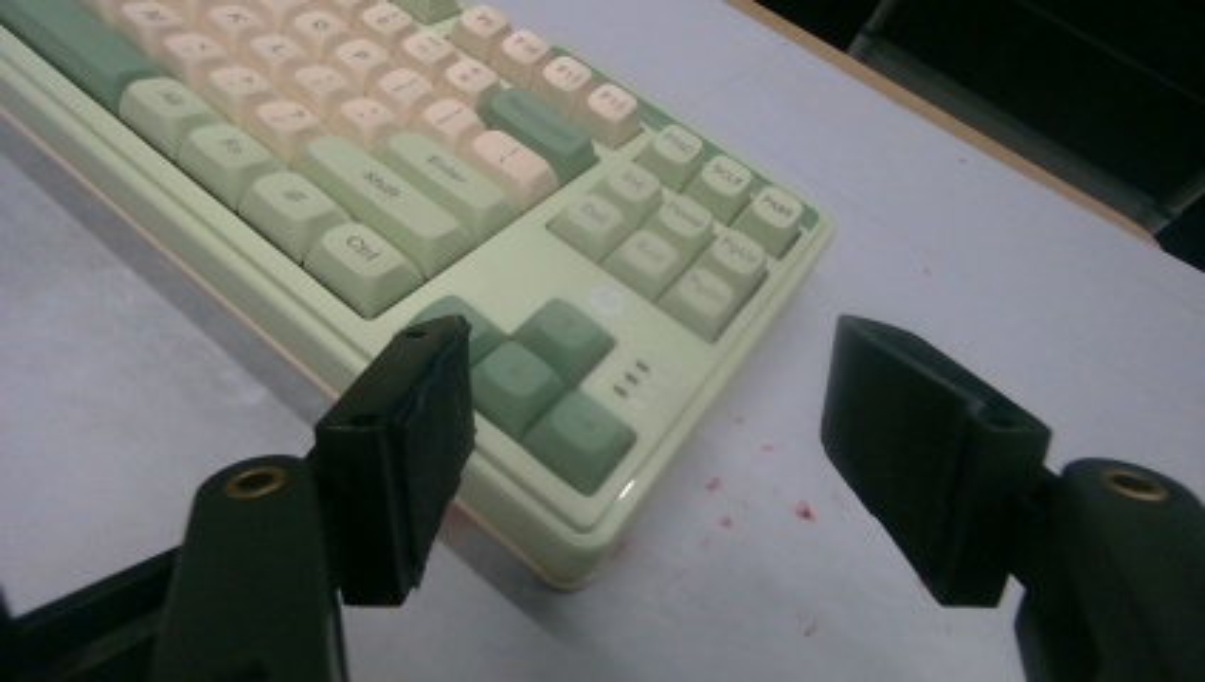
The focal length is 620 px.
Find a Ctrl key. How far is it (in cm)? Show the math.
Location: (356, 262)
Edge pixels: (324, 237), (398, 299)
Size in the image = sqrt((398 - 324)^2 + (299 - 237)^2) = 97 px
Real size: about 2.2 cm
Distance from the camera = focal length * real size / size in the image = 620 * 2.2 / 97 = 14.1 cm
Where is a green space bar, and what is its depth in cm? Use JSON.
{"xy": [61, 29], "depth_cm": 16.5}
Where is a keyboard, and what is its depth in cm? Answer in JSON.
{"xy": [387, 166], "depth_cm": 17.1}
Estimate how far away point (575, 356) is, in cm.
14.6
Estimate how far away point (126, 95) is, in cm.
15.7
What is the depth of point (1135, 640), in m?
0.048
